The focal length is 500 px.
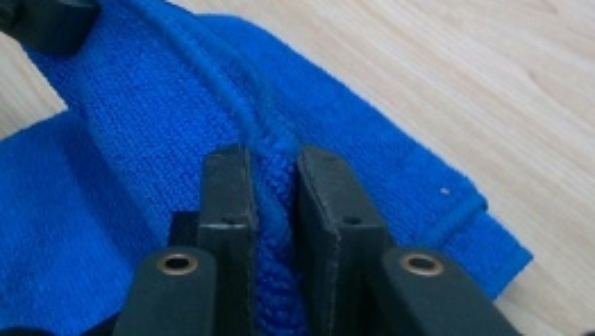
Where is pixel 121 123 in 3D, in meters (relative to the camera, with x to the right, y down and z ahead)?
(-0.043, -0.011, 0.115)

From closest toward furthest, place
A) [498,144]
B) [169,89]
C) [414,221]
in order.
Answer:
[169,89], [414,221], [498,144]

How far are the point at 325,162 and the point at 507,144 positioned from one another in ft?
0.450

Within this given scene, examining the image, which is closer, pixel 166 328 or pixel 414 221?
pixel 166 328

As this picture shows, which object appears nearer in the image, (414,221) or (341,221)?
(341,221)

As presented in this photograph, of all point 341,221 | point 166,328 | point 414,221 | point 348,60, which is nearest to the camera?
point 166,328

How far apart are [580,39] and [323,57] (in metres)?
0.123

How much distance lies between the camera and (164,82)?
11.5 centimetres

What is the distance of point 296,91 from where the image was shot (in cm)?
20.6

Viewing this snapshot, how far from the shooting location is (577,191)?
0.655 ft

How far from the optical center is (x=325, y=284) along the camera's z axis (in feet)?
0.250

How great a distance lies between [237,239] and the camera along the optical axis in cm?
7.3

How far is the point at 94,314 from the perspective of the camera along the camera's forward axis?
0.150 m

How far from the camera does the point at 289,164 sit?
0.323ft

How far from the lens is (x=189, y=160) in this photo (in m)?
0.106

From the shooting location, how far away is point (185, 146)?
10.7 cm

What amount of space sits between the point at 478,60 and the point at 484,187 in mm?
72

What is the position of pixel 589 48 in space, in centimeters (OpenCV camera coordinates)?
(13.4, -5.6, 24.9)

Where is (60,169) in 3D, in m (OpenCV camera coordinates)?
(-0.092, 0.001, 0.180)

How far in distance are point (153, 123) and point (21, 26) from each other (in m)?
0.054

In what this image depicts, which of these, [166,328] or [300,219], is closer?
[166,328]

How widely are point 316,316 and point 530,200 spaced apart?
0.142 m

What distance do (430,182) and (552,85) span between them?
95mm
